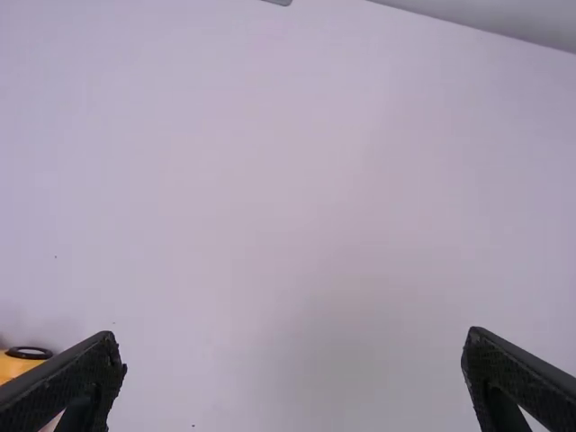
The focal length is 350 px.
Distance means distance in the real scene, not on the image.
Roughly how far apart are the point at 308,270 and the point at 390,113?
151 millimetres

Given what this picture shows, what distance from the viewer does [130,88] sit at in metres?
0.318

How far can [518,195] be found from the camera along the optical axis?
0.275 meters

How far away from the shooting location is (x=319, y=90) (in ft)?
1.012

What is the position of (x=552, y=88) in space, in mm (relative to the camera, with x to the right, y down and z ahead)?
(226, -113, 300)

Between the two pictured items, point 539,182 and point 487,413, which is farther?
point 539,182

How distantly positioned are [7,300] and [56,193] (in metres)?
0.091

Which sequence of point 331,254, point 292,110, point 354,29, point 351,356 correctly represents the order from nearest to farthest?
1. point 351,356
2. point 331,254
3. point 292,110
4. point 354,29

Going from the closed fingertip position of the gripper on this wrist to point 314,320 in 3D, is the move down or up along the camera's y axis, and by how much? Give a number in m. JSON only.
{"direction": "down", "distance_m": 0.038}

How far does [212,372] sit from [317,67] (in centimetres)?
26.6

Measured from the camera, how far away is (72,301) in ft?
0.878

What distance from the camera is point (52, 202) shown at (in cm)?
29.1

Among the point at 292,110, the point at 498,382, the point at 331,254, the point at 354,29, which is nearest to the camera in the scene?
the point at 498,382

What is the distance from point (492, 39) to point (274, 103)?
0.208 metres

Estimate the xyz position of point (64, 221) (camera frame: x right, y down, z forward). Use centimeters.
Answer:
(-18.3, 0.1, 28.6)

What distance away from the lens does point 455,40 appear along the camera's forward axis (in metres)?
0.318

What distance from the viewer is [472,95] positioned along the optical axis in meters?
0.301

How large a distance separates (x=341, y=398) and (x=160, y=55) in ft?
1.076

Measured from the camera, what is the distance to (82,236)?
28.2 centimetres

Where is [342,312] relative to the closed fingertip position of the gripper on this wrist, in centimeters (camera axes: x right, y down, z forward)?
(3.8, 3.2, 16.2)

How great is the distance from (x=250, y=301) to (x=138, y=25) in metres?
0.284

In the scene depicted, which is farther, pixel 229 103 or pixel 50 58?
pixel 50 58

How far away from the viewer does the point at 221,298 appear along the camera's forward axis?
0.864 ft

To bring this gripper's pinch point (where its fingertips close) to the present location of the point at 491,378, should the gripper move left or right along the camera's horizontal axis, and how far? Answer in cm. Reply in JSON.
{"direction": "right", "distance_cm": 4.6}

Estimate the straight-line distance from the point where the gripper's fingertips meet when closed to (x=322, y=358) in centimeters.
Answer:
16.8

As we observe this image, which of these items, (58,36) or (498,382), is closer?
(498,382)

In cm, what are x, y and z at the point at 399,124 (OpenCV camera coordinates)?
(9.2, -8.0, 29.6)
